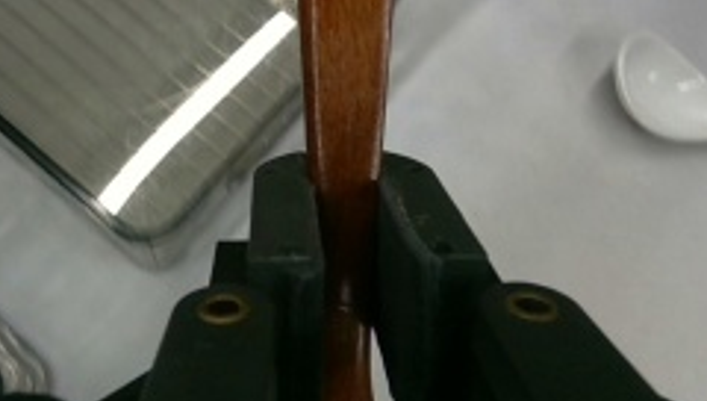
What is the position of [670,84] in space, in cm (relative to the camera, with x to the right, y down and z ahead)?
(13.7, -5.1, 29.1)

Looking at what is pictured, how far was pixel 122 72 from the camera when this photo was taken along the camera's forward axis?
0.765 feet

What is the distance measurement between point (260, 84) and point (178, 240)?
0.226 ft

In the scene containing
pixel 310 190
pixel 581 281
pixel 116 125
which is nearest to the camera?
pixel 310 190

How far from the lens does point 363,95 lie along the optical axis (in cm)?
8.6

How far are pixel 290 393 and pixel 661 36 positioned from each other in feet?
0.942

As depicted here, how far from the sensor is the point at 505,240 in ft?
0.858

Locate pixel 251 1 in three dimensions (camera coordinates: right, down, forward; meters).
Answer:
(-0.042, -0.081, 0.254)

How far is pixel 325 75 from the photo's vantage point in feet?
0.276

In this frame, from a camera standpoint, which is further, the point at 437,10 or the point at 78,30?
the point at 437,10

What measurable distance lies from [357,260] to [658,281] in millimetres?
220

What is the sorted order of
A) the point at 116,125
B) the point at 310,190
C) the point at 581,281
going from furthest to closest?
the point at 581,281 → the point at 116,125 → the point at 310,190

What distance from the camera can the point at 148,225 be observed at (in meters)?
0.225

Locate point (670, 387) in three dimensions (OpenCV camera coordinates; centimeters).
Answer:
(12.2, 7.2, 26.6)

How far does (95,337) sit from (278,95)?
4.38 inches

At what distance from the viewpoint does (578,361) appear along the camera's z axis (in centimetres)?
6.5

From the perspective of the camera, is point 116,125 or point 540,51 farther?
point 540,51

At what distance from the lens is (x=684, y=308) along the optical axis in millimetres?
276

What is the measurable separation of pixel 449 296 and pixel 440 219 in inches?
0.45

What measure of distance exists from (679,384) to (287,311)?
24.1cm

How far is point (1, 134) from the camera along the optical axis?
21.7 cm

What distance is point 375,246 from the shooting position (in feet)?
0.308

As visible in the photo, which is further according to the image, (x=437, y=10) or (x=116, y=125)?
(x=437, y=10)
